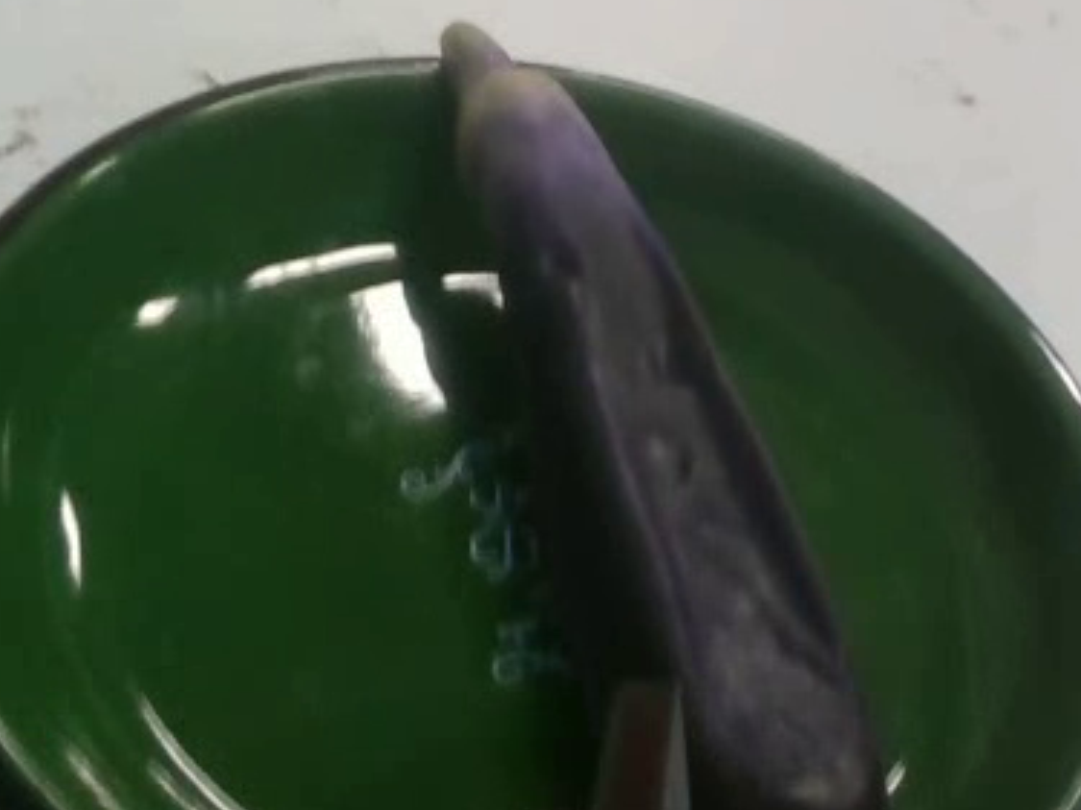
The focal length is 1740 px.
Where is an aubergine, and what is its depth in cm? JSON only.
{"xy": [684, 572], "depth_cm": 29.2}
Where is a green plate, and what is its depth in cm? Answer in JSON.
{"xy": [214, 557], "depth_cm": 31.2}
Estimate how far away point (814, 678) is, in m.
0.283
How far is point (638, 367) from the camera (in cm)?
32.0
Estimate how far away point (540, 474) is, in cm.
32.6
